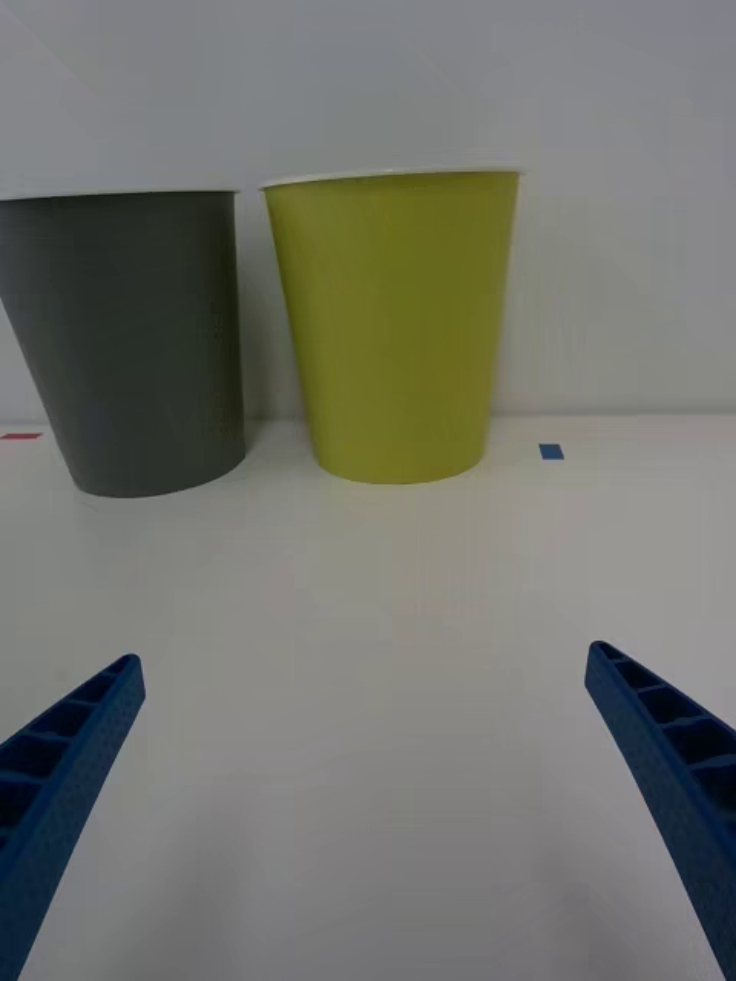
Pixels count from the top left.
Prompt: Should the camera pan left to bring the gray bin near (131,342) to the centre of the shot? Answer in JSON.
Response: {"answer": "yes"}

Prompt: If the gray bin near (131,342) swapped spots with whatever lies at the centre of the frame, would the gray bin near (131,342) head right or left? Answer in JSON.
Response: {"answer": "right"}

